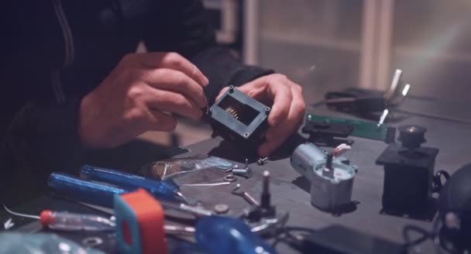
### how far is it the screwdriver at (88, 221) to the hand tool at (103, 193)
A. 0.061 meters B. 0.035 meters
A

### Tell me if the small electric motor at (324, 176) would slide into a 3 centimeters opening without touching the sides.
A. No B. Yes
A

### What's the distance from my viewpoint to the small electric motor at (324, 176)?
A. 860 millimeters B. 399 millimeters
A

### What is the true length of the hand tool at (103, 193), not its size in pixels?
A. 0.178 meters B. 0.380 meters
A

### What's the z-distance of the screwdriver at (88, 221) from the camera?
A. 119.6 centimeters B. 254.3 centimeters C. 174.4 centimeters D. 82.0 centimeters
D

